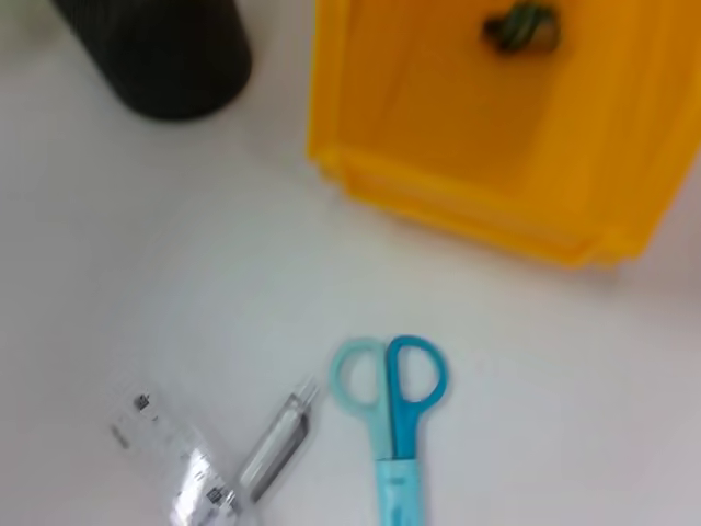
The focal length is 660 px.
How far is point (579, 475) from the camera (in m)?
0.29
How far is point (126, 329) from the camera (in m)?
0.32
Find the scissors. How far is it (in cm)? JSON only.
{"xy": [393, 407], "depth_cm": 29.4}
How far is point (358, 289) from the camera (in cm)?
32.0
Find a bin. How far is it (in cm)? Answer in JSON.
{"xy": [438, 186], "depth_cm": 26.9}
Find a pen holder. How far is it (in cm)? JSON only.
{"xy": [159, 49], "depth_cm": 30.2}
